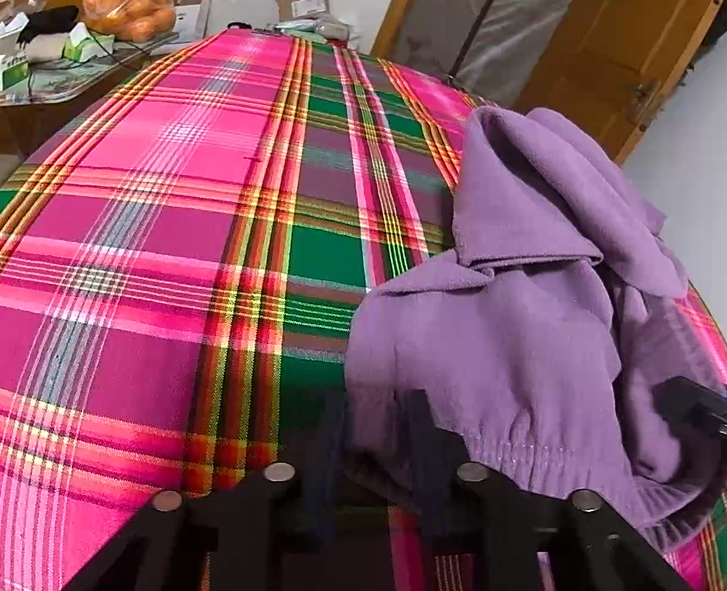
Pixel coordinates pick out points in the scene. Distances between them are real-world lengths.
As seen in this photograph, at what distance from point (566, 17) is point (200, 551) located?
7.112 feet

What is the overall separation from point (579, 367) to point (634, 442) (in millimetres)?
59

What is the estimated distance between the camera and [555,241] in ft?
0.58

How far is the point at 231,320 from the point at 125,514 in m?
0.08

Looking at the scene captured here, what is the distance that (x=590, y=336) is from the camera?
0.492ft

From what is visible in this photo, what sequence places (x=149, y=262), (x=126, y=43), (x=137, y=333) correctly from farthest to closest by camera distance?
(x=126, y=43) > (x=149, y=262) > (x=137, y=333)

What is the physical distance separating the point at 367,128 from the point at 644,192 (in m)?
1.27

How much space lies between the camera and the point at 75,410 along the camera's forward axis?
0.09 m

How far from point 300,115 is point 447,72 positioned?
1.76 metres

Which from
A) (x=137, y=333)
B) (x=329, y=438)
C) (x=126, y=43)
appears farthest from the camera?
(x=126, y=43)

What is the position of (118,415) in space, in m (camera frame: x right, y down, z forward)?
(-0.082, 0.039, 0.100)

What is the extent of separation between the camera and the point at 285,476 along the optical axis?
0.251ft

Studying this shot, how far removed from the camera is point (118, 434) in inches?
3.78

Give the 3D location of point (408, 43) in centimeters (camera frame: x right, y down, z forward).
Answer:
(20.8, -125.0, 153.4)

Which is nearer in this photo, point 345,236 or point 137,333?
point 137,333

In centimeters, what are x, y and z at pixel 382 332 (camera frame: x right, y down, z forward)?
(0.8, 1.5, 15.1)

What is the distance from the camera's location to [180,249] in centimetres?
15.4

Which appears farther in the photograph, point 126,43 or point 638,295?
point 126,43

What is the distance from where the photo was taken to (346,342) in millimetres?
152

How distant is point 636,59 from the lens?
806 millimetres

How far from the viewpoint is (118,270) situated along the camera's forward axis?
5.31 inches

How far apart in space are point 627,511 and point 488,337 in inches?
4.15
